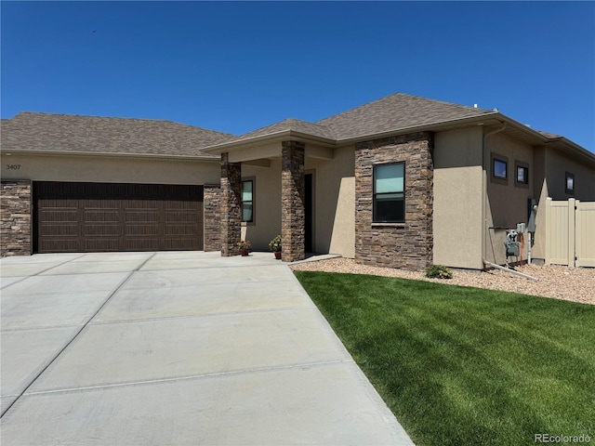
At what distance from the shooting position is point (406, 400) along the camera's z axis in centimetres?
308

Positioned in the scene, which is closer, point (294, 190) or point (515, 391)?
point (515, 391)

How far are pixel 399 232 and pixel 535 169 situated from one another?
5.42 m

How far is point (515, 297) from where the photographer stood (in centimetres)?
677

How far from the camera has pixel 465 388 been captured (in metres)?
3.26

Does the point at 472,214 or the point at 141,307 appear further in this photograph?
the point at 472,214

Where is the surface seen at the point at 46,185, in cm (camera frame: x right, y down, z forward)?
(-1002, -150, 1434)

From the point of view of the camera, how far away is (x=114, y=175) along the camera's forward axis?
14.8 metres

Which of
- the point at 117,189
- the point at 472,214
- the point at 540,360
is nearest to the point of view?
the point at 540,360

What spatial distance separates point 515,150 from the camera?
1069 centimetres

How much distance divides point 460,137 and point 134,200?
1241 cm

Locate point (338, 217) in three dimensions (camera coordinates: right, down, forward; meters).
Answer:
(1.42, -0.18, 12.40)

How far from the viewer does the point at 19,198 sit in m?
14.0

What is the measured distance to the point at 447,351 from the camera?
4.12 metres

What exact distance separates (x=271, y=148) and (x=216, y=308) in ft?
23.0

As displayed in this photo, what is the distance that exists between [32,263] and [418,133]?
12614 millimetres

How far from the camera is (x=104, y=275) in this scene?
912cm

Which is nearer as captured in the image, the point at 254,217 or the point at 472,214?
the point at 472,214

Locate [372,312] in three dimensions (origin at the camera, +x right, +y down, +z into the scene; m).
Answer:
(1.19, 1.43, 5.74)

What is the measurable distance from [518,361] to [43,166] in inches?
653

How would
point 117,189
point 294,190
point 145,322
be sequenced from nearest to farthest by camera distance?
point 145,322
point 294,190
point 117,189

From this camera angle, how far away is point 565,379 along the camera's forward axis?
11.3 ft

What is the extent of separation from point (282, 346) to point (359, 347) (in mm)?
930
